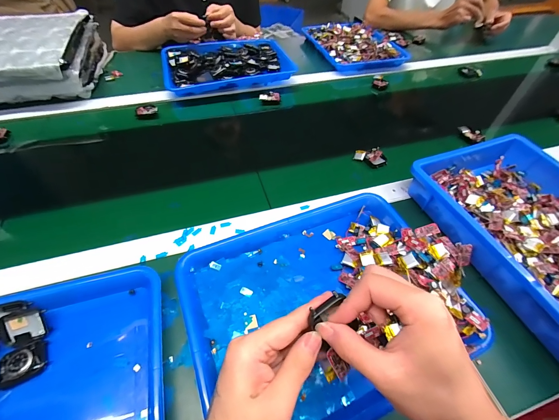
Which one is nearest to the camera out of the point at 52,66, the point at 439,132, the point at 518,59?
the point at 52,66

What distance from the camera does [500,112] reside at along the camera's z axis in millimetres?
1092

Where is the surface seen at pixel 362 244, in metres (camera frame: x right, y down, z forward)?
(0.126, 0.052, 0.401)

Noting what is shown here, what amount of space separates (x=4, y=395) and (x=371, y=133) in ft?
5.355

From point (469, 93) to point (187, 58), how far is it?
108.4 cm

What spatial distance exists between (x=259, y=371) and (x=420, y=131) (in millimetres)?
1377

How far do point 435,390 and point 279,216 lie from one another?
304mm

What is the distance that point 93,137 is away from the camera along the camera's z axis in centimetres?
67.9

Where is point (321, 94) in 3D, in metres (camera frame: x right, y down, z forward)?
(0.118, -0.327, 0.752)

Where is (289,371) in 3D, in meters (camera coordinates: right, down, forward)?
(0.007, 0.117, 0.192)

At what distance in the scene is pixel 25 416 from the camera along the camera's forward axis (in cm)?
26.7

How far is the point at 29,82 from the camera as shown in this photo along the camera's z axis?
55.8 centimetres

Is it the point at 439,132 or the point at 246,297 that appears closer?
the point at 246,297

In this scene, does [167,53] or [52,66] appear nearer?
[52,66]

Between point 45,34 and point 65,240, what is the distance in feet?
1.952

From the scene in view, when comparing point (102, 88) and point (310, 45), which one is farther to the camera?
point (310, 45)

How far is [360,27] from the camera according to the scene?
2.905 ft

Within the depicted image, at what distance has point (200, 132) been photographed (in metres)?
1.071

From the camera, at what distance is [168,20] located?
2.282 ft

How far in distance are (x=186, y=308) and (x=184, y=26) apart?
2.391 ft

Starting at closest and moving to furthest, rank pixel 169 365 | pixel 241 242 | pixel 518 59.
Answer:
1. pixel 169 365
2. pixel 241 242
3. pixel 518 59

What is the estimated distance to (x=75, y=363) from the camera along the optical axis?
0.298 metres

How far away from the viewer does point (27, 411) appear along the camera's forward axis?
0.269 meters
